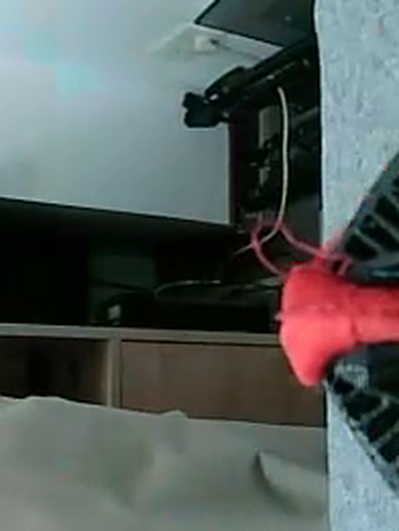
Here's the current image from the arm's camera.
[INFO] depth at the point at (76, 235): 1.69 metres
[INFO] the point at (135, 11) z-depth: 1.45 metres
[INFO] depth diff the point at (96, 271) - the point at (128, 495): 0.81 metres
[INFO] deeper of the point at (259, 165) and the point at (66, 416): the point at (259, 165)
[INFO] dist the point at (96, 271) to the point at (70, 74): 0.36 metres
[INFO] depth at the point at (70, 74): 1.66 metres
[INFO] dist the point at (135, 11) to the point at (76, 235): 0.43 metres
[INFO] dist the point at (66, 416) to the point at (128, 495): 0.10 metres
